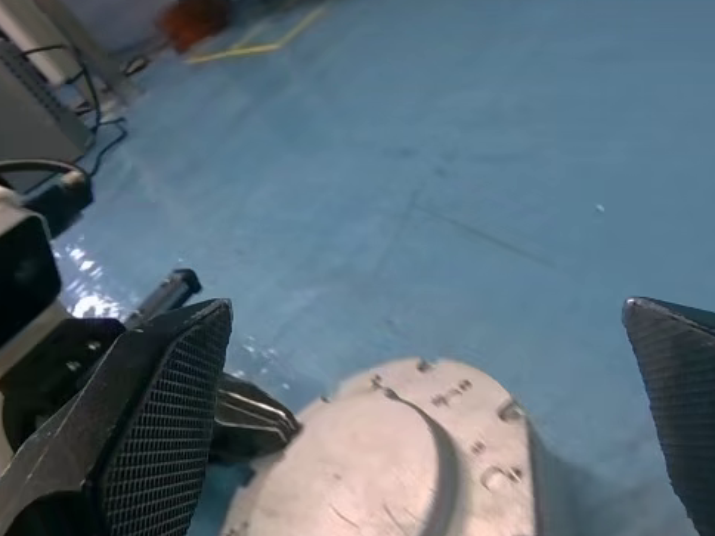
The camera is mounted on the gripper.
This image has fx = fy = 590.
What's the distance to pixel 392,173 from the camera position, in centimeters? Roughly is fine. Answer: 33 centimeters
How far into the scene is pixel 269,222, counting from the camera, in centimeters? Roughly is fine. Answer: 37 centimeters
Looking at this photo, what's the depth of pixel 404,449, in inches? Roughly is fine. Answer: 5 inches
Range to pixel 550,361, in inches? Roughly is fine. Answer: 8 inches
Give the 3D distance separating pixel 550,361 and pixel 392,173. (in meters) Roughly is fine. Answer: 0.16 meters
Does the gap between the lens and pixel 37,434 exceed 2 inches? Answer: Yes
